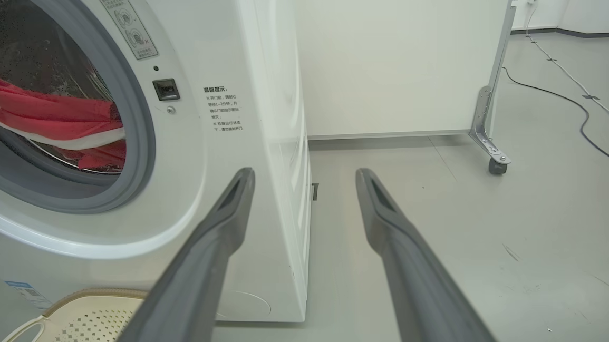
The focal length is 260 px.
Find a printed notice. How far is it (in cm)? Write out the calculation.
Location: (223, 104)
Edge pixels: (219, 86), (229, 131)
Apparent size = sqrt((229 - 219)^2 + (131 - 86)^2) = 46 px
Physical size ≈ 4.2 cm
Depth = focal length * physical size / apparent size = 260 * 4.2 / 46 = 23.7 cm
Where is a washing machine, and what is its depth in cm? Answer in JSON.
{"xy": [160, 38], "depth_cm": 21.8}
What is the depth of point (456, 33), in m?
0.690
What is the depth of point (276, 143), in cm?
28.8
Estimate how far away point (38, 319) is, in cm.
37.7
